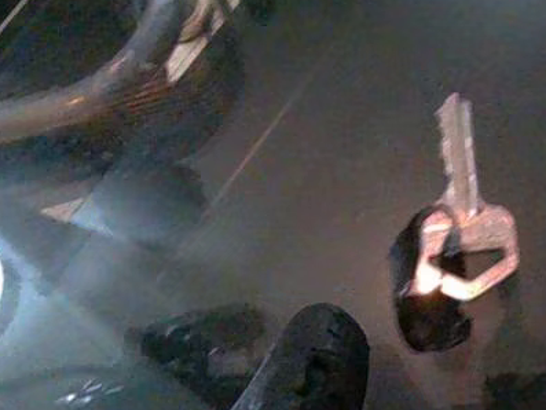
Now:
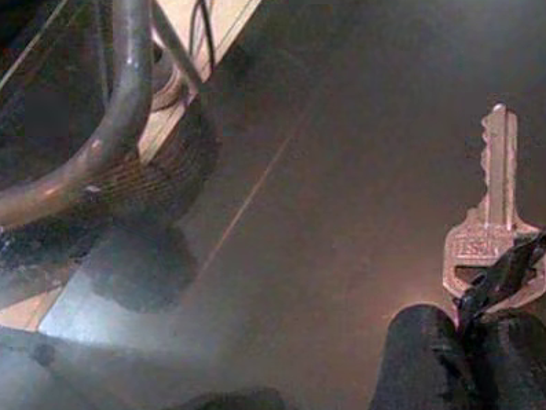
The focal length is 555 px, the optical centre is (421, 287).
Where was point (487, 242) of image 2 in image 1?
moved
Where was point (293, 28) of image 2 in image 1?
out of view
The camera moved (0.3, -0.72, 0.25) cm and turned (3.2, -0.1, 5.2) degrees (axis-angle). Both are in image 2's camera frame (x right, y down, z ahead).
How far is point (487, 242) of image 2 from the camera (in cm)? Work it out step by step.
Match in image 1: it moved, so can't triangulate
Estimated depth: about 12.2 cm
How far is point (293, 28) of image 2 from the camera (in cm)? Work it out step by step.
Match in image 1: out of view, so can't triangulate
Estimated depth: about 21.1 cm
